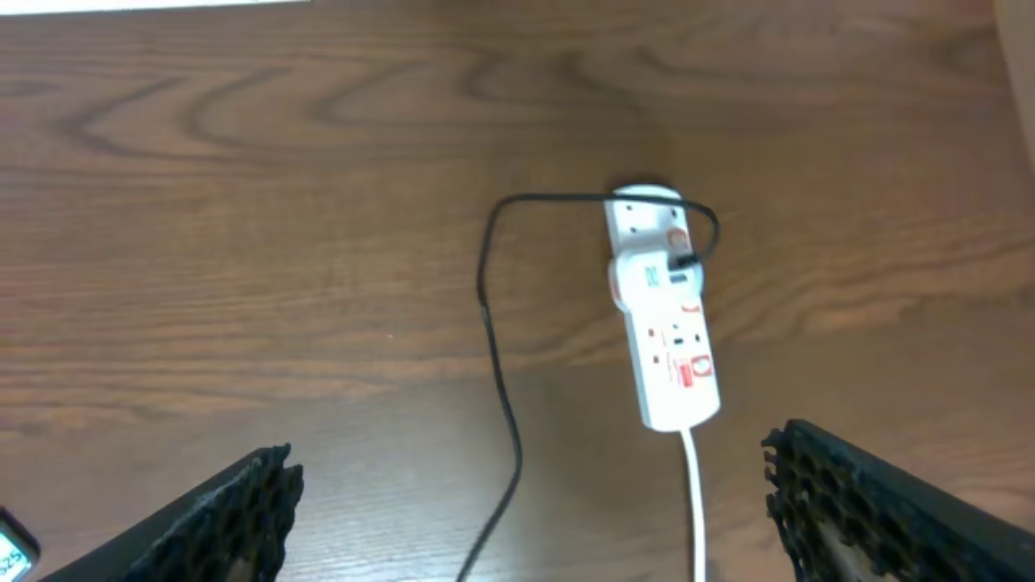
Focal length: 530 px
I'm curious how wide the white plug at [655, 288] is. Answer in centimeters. 6.7
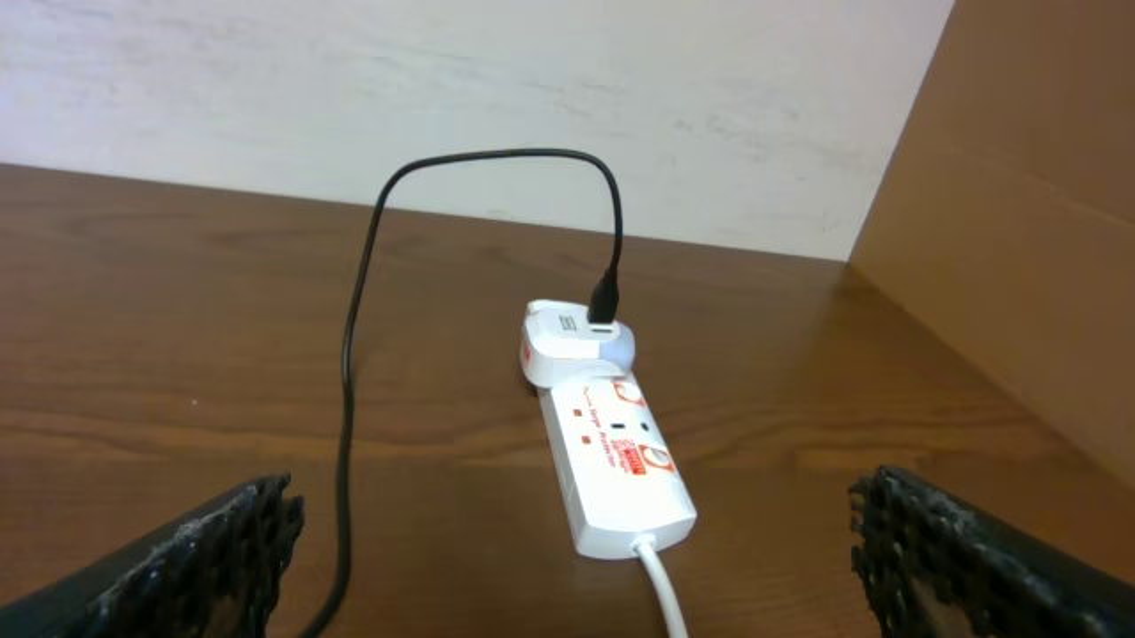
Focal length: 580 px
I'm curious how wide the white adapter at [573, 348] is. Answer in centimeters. 6.8
